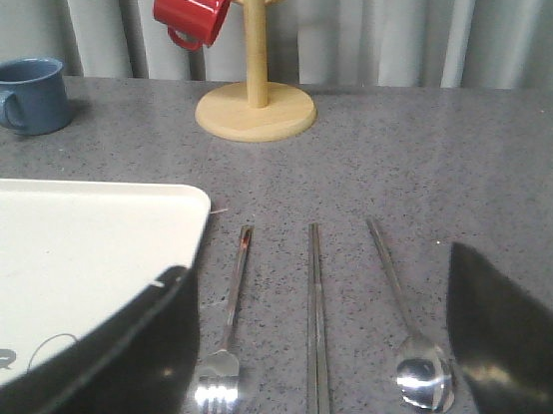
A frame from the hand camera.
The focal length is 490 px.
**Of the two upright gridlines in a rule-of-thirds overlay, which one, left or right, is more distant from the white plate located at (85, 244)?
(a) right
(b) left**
a

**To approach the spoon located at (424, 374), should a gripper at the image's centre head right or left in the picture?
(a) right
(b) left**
a

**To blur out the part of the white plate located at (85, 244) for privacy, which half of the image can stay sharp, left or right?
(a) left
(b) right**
b

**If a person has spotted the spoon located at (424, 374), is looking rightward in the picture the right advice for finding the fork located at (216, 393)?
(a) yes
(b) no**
b

